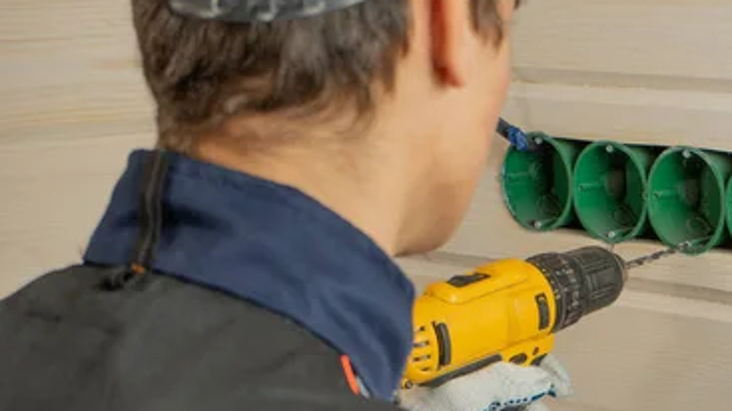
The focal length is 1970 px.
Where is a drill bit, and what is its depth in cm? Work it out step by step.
Pixel: (659, 256)
Opposite edges: (625, 266), (701, 242)
Apparent span = sqrt((701 - 625)^2 + (266 - 242)^2) = 80 px
Actual span: about 5.5 cm
Distance from the camera = focal length * actual span / apparent span = 1970 * 5.5 / 80 = 135.4 cm
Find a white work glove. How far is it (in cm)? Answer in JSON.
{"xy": [495, 398], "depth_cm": 125.6}
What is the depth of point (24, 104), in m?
1.34
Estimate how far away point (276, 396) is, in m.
0.89
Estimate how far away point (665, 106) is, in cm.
133.7
